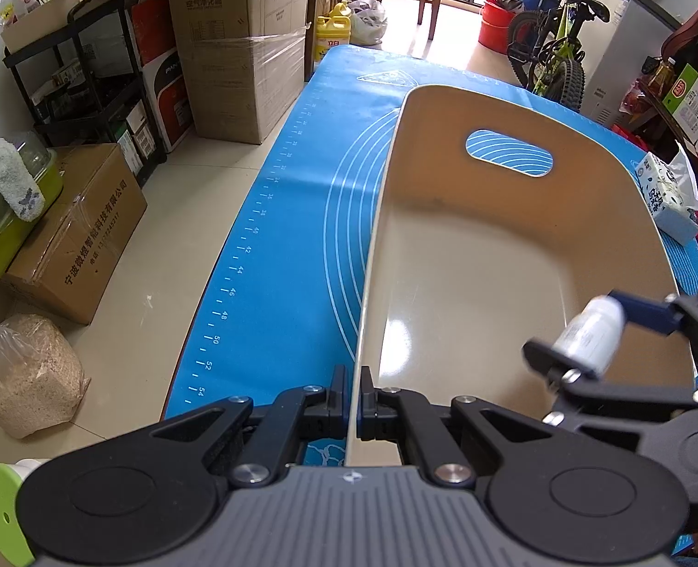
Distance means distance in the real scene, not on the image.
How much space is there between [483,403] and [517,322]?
7.65 inches

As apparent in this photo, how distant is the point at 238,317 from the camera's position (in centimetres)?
24.2

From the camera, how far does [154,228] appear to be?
0.807m

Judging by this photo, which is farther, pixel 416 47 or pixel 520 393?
pixel 416 47

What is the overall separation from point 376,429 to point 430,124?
22.5 centimetres

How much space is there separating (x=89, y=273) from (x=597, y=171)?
0.912 meters

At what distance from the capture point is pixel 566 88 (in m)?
0.532

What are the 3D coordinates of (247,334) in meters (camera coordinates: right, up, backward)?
(-0.072, -0.036, -0.236)

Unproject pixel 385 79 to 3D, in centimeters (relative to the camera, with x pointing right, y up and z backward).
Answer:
(5.1, 29.0, -42.4)

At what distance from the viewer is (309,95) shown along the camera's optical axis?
1.271 feet

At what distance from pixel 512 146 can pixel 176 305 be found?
72.2 centimetres

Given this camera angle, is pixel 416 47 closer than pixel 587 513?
No

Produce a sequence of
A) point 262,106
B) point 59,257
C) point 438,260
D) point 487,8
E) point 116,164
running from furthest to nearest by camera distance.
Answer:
1. point 487,8
2. point 262,106
3. point 116,164
4. point 59,257
5. point 438,260

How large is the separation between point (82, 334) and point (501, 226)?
88.2cm

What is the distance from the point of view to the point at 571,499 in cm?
4.2

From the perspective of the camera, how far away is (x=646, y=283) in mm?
178

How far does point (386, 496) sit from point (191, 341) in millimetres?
214

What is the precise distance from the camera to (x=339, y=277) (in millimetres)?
265

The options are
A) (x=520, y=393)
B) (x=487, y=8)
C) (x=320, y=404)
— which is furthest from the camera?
(x=487, y=8)

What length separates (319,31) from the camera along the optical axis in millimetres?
1104

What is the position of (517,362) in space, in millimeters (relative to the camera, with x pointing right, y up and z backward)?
(129, -60, -235)

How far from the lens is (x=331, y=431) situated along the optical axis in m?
0.095

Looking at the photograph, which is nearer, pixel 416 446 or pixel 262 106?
pixel 416 446
